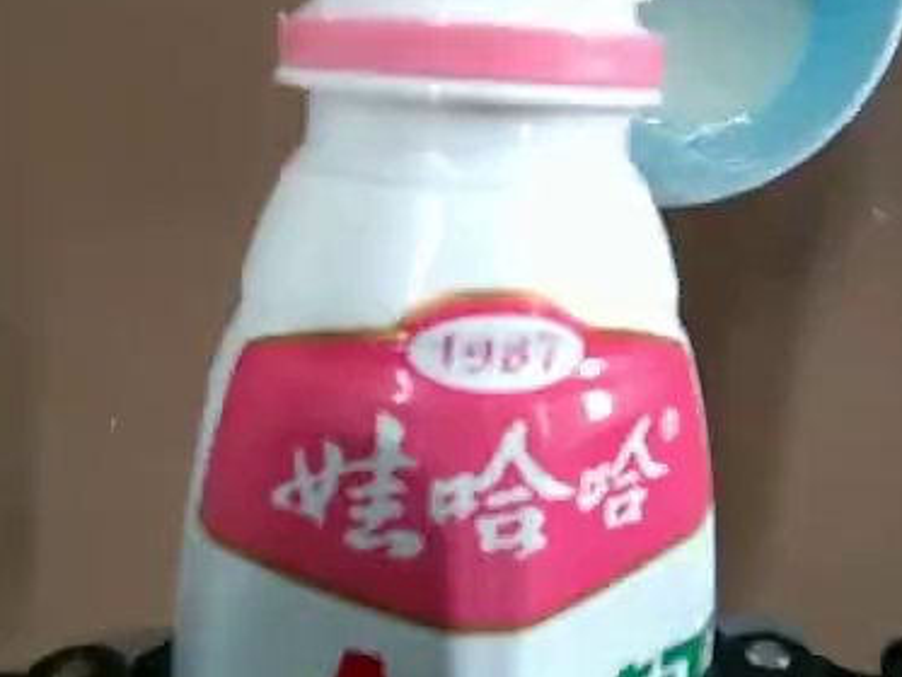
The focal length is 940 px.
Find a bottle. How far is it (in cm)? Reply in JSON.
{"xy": [463, 460], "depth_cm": 7.7}
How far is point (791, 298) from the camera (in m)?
0.227
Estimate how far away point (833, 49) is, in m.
0.168
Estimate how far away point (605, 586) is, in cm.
8.3
